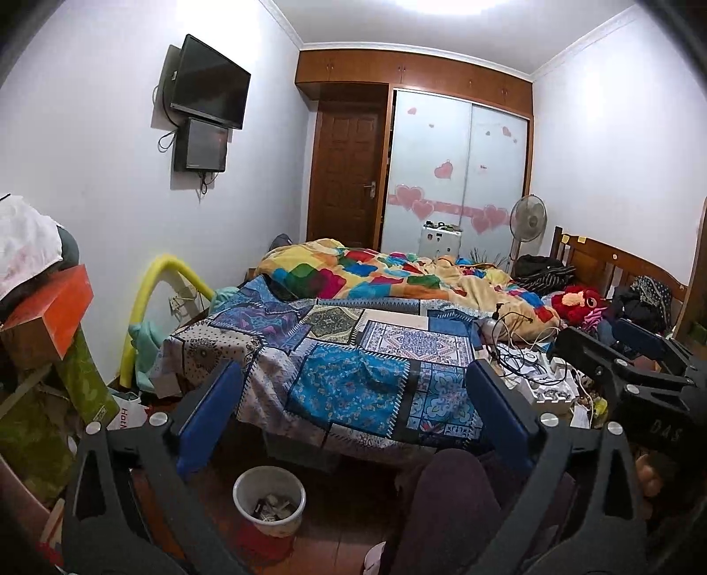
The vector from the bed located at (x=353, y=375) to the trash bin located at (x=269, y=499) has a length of 19 in.
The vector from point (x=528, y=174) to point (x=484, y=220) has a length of 28 in.
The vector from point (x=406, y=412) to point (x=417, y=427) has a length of 2 in.
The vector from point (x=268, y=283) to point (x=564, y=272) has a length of 68 in.
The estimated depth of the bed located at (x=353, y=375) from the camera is 24 in.
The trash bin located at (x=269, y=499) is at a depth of 23 in.
